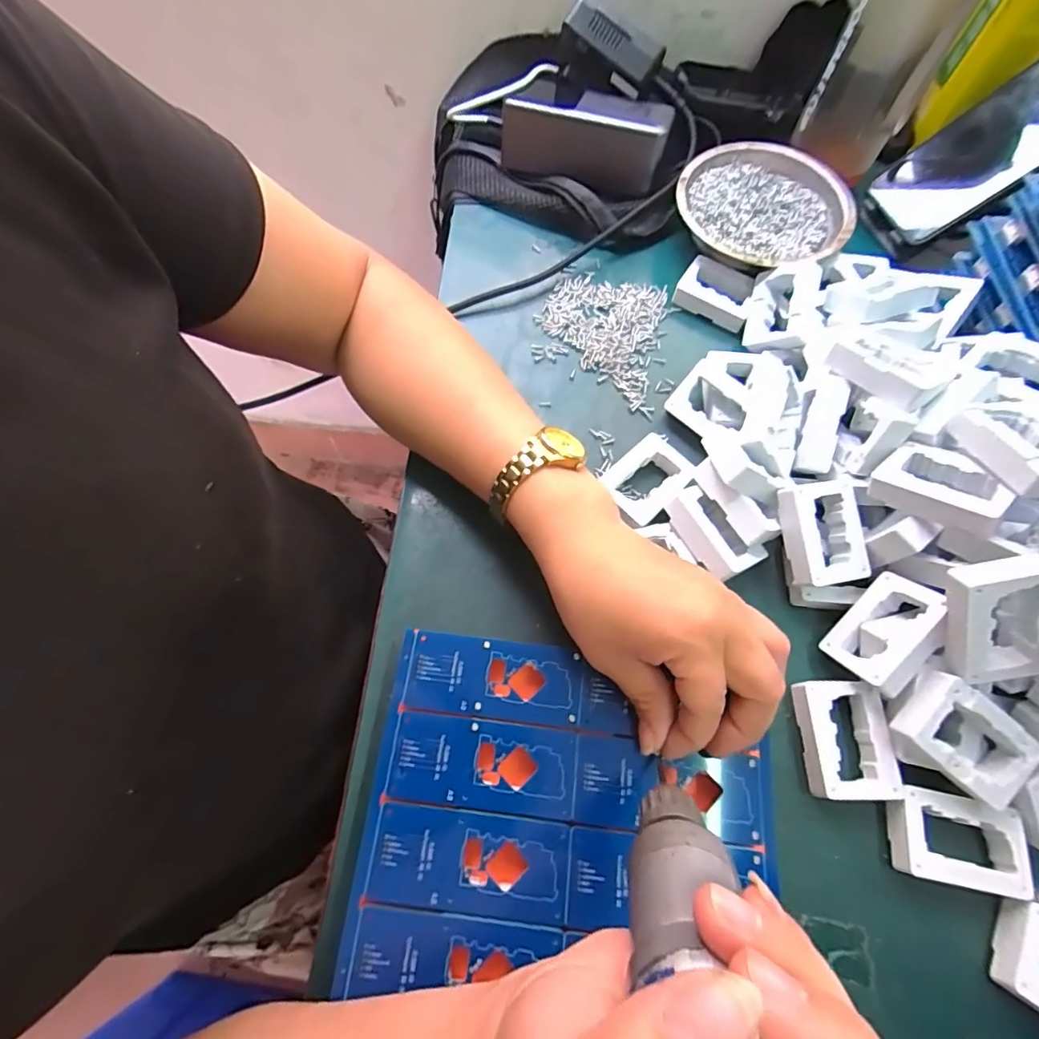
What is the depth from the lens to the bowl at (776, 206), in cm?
40.2
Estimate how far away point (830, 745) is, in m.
0.26
